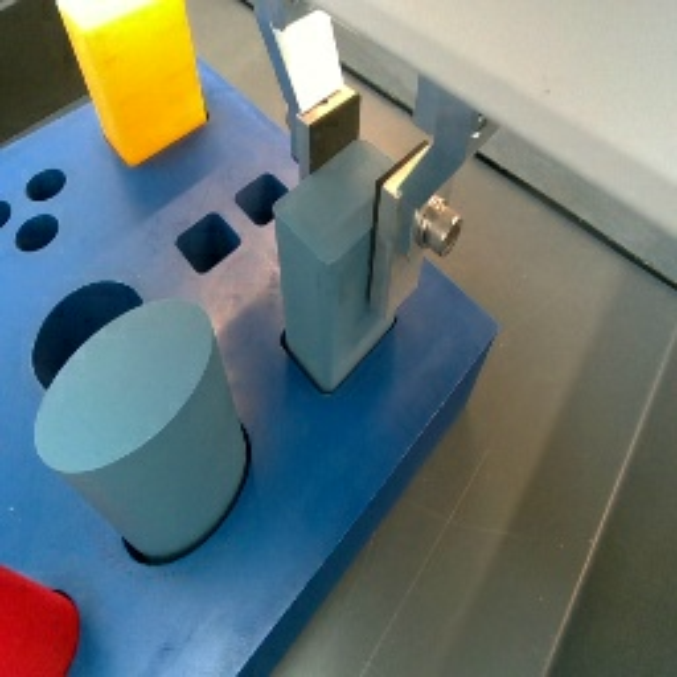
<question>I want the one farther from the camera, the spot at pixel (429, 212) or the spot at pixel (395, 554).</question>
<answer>The spot at pixel (395, 554).</answer>
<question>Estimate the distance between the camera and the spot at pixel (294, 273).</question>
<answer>Approximately 0.135 m.</answer>
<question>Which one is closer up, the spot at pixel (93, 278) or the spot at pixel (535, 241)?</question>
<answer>The spot at pixel (93, 278).</answer>
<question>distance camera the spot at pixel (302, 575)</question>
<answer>Approximately 0.125 m.</answer>
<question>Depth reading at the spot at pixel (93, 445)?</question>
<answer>Approximately 0.089 m.</answer>
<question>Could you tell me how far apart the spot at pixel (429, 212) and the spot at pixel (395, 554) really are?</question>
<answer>Approximately 0.112 m.</answer>
